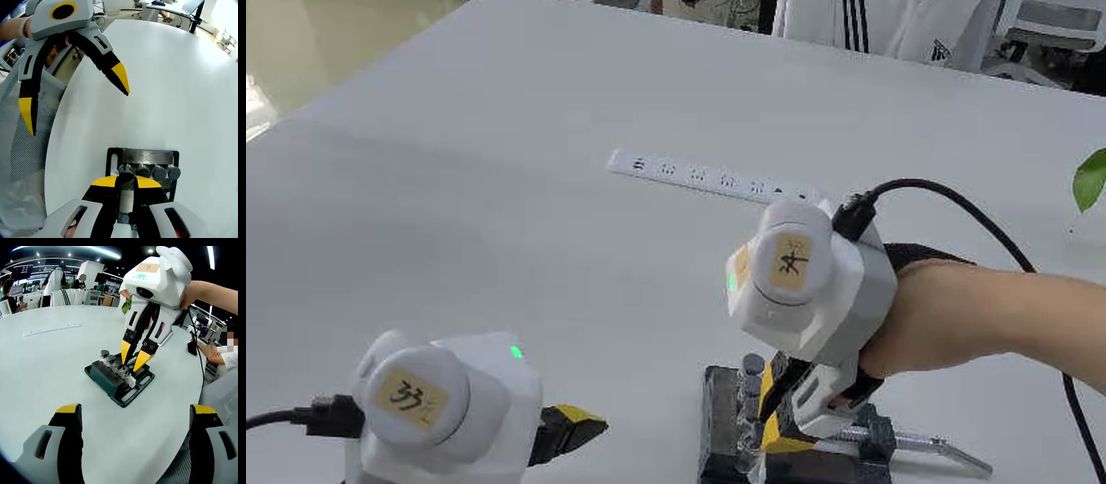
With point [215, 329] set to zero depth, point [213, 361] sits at -99.8 in.
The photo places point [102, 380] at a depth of 8.2 in.
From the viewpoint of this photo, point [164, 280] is 2.8 in away.
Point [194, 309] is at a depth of 149.4 in.
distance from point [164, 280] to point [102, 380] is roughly 7.6 in
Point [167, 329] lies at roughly 5.3 in from the camera.
